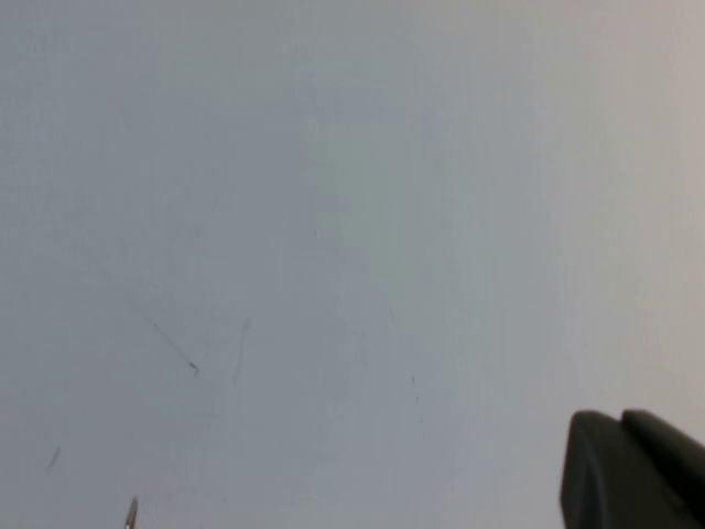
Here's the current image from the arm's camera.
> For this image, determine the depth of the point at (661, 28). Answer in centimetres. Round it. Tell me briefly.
Looks like 59 cm.
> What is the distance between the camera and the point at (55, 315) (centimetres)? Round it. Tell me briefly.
57 cm.
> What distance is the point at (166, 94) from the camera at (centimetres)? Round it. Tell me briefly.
Roughly 54 cm from the viewpoint.
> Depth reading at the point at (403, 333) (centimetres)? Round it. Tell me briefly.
Around 60 cm.
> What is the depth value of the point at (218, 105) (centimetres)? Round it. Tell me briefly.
It's about 55 cm away.
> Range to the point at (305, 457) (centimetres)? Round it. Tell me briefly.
It's 62 cm away.
